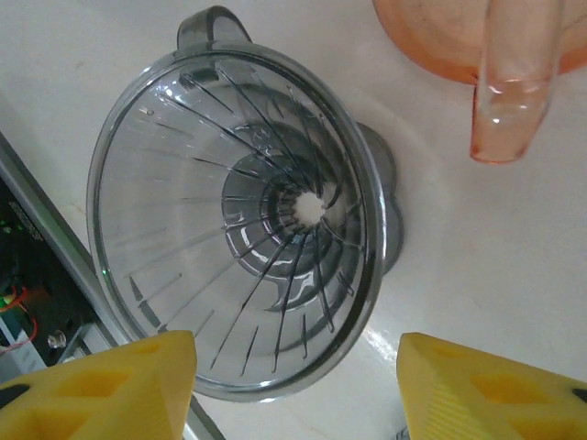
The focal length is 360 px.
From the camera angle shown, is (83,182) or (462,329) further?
(83,182)

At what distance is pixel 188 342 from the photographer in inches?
3.46

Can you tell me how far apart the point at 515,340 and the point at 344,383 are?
81 mm

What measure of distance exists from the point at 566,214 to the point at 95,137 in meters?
0.27

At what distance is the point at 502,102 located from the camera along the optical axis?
80mm

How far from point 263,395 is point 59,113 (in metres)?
0.26

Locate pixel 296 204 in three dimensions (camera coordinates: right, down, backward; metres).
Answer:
(0.002, -0.008, -0.183)

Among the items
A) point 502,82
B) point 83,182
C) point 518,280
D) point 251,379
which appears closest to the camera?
point 502,82

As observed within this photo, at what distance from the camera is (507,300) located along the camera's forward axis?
0.478 ft

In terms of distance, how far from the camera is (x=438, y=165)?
5.99 inches

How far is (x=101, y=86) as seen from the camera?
23.7 centimetres

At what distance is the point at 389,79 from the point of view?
0.516 feet

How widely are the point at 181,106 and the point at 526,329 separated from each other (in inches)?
6.20

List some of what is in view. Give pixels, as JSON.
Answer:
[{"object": "smoky grey ribbed dripper", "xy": [229, 211]}]

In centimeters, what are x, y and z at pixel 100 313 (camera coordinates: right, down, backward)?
(-13.9, 6.8, -26.1)

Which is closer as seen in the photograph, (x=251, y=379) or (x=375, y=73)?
(x=251, y=379)

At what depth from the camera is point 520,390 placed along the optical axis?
67 mm

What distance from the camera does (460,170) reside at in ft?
0.49
